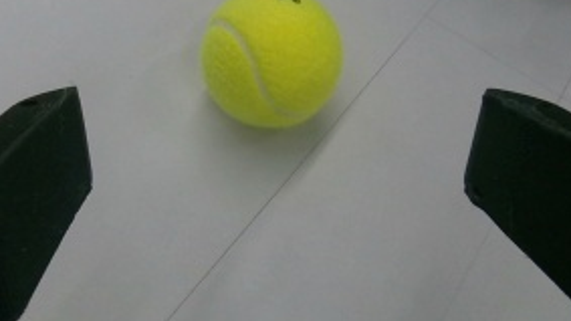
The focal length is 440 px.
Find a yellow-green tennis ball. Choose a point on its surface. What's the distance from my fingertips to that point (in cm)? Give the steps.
Where the fingertips would meet: pixel (269, 128), depth ≈ 10.8 cm
Yellow-green tennis ball: pixel (273, 45), depth ≈ 17.8 cm
Ahead = object depth - fingertip depth = 17.8 - 10.8 = 7.0 cm
Right of the fingertips ≈ 0.5 cm
Down from the fingertips ≈ -3.7 cm
Straight-line distance = sqrt(ahead^2 + right^2 + down^2) = sqrt(7.0^2 + 0.5^2 + (-3.7)^2) = 7.9 cm
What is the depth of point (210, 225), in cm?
20.1
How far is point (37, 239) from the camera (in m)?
0.08
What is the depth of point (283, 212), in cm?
20.7
